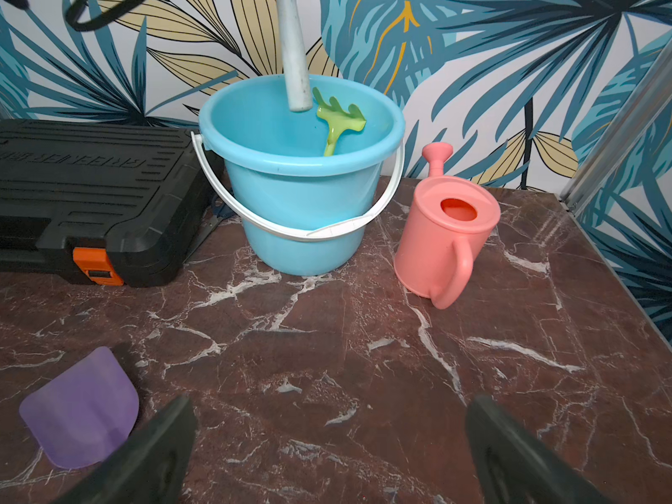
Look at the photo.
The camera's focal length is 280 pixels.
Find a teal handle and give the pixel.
I'd need a view that shows the teal handle, and this one doesn't.

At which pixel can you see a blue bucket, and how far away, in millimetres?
(296, 209), 285 mm

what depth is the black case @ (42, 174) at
367 mm

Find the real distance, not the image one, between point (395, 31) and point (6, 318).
631 mm

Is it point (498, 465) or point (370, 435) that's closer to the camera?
Point (498, 465)

